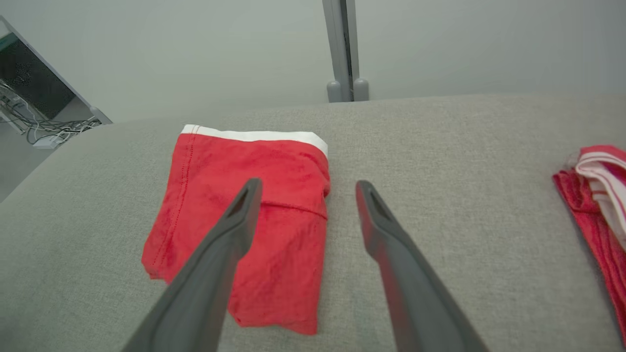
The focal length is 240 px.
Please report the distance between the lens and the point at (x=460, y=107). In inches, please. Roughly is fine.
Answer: 12in
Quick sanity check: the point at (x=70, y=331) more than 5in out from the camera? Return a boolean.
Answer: True
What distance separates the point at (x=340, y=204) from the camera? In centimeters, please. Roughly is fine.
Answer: 24cm
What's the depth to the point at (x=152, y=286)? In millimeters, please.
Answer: 225mm
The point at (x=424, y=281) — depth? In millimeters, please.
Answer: 64mm
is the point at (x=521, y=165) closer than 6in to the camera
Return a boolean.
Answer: False
